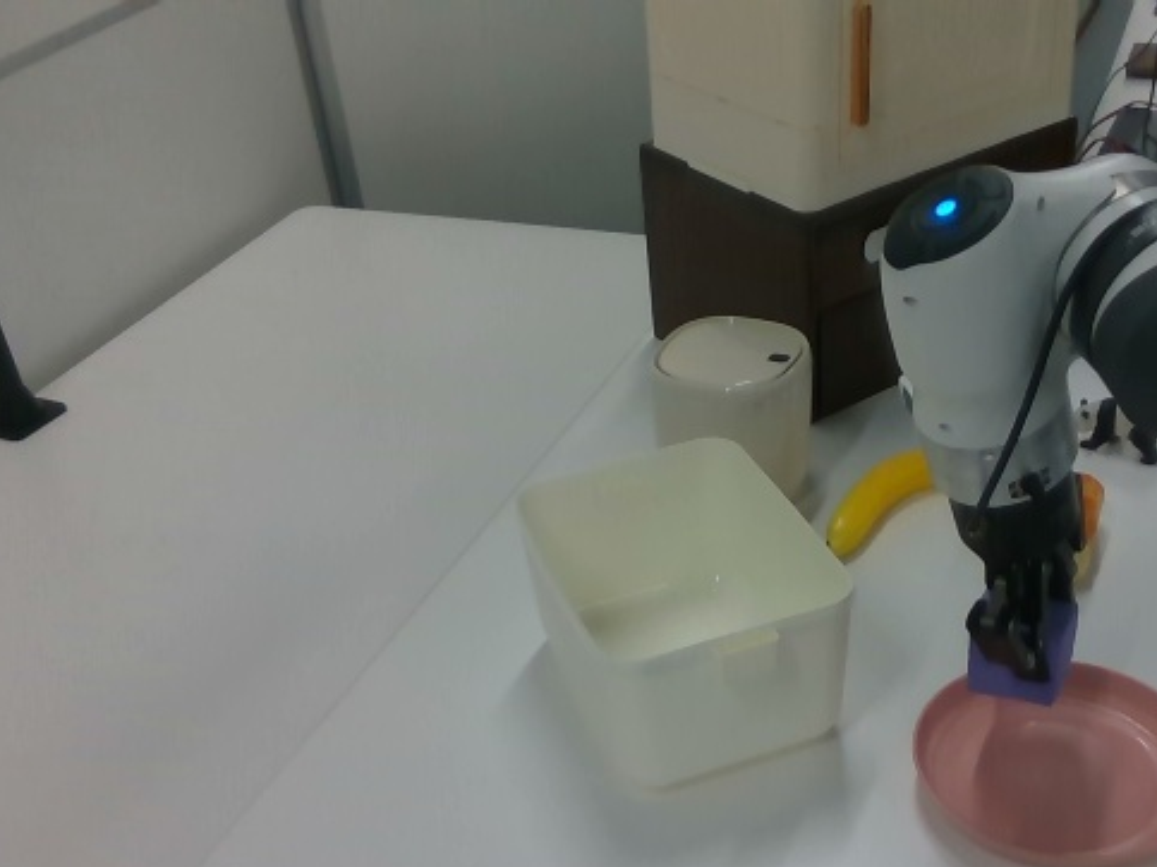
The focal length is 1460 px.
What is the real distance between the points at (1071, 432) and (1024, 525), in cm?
6.1
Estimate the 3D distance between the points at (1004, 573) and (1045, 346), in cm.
16.4
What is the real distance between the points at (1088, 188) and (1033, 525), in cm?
19.9
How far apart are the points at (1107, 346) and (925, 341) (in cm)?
9.2
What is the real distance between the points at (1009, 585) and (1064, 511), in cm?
5.7
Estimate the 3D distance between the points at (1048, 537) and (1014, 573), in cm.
3.3
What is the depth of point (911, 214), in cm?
75.0
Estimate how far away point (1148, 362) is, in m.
0.701
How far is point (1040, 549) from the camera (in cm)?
86.9
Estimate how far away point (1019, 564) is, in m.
0.887
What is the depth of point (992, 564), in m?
0.884
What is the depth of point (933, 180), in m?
0.760
